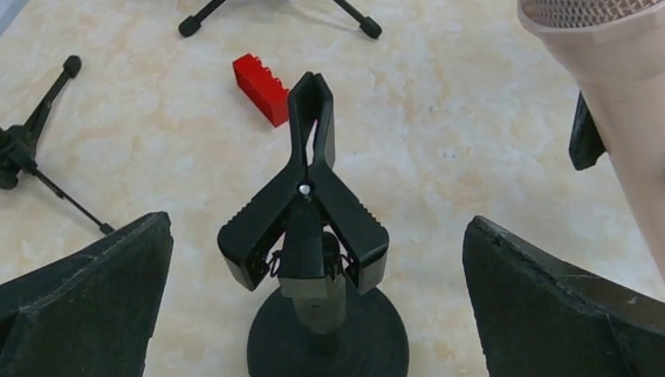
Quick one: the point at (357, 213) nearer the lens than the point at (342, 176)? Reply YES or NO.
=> YES
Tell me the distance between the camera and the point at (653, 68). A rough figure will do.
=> roughly 14cm
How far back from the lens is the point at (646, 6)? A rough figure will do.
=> roughly 12cm
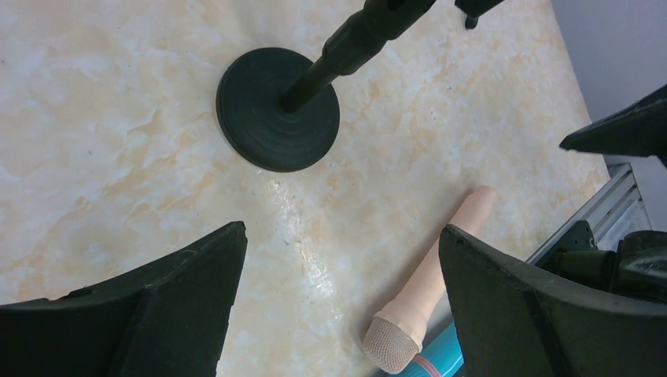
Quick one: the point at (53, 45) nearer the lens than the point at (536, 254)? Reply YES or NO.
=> YES
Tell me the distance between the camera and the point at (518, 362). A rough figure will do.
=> roughly 8cm
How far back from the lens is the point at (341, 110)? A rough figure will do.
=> roughly 34cm
